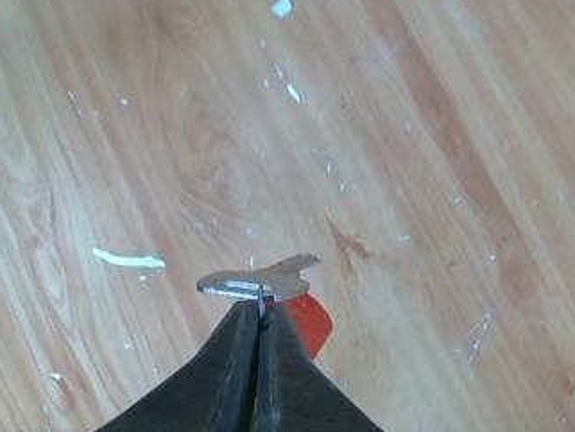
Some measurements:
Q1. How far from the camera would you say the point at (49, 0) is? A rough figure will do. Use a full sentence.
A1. The camera sees the point at (49, 0) at a depth of 33 centimetres.

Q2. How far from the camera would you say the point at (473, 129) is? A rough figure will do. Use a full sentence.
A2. The camera sees the point at (473, 129) at a depth of 31 centimetres.

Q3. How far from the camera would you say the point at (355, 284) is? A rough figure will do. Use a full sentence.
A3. The camera sees the point at (355, 284) at a depth of 31 centimetres.

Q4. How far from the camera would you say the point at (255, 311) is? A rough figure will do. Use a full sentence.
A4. The camera sees the point at (255, 311) at a depth of 14 centimetres.

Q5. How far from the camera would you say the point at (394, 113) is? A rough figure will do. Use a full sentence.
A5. The camera sees the point at (394, 113) at a depth of 32 centimetres.

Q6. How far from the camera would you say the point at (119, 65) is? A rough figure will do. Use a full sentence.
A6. The camera sees the point at (119, 65) at a depth of 33 centimetres.

